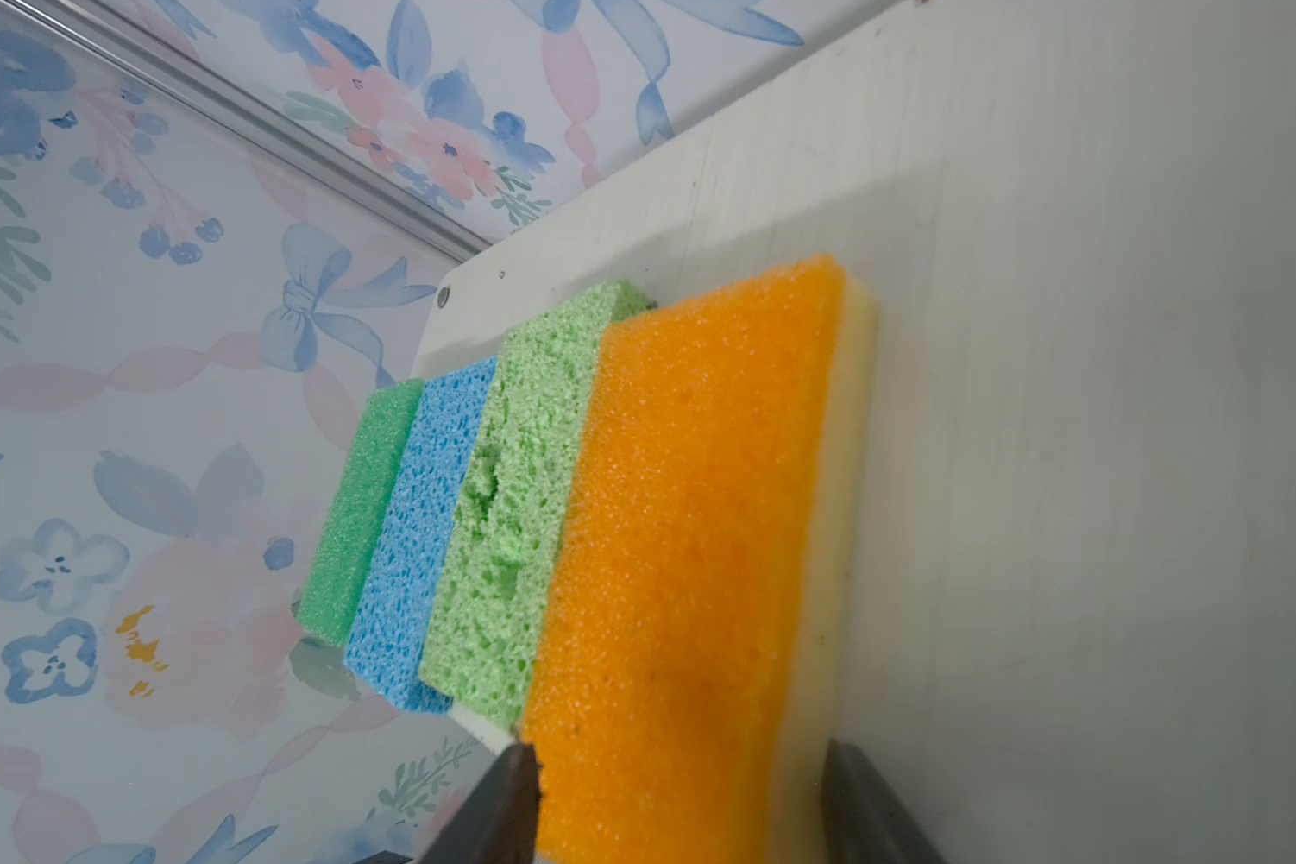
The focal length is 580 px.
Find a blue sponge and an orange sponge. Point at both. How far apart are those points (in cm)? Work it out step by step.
Blue sponge: pixel (397, 601), depth ≈ 22.1 cm
Orange sponge: pixel (684, 679), depth ≈ 10.6 cm
Difference in the image plane ≈ 10.9 cm
Depth difference = 22.1 − 10.6 = 11.5 cm
Total distance = √(difference in the image plane² + depth difference²) = √(10.9² + 11.5²) = 15.8 cm
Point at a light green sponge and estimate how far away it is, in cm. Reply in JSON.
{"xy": [518, 482], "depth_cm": 17.3}
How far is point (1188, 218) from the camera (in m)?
0.088
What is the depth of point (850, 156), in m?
0.144
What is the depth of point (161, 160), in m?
0.526
